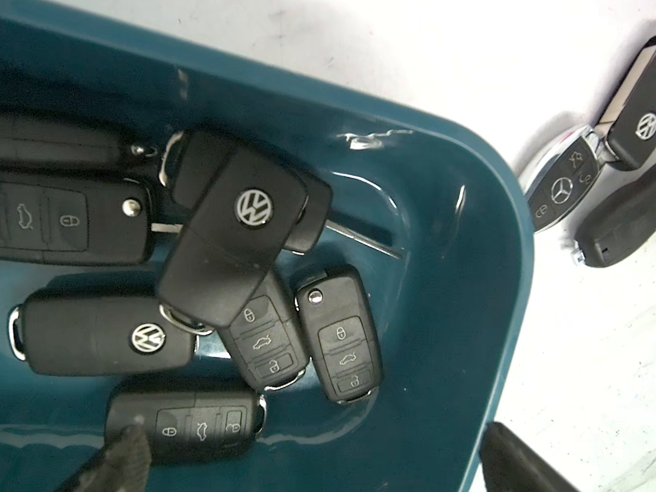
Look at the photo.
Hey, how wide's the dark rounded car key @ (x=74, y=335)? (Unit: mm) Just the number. 31
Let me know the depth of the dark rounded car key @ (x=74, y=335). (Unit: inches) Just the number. 5.0
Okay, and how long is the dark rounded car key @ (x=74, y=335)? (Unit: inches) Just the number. 2.7
